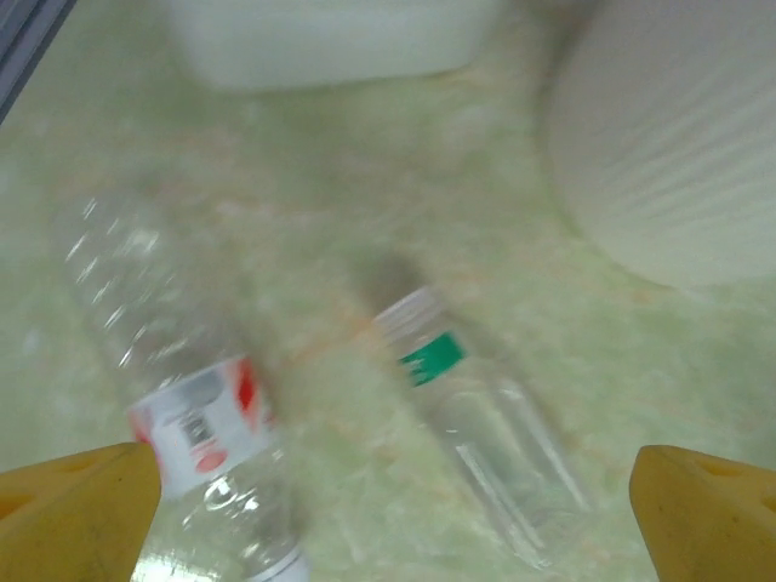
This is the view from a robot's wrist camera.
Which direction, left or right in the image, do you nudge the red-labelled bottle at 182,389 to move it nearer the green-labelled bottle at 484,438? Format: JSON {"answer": "right"}
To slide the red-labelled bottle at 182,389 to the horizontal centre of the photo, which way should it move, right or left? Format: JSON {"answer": "right"}
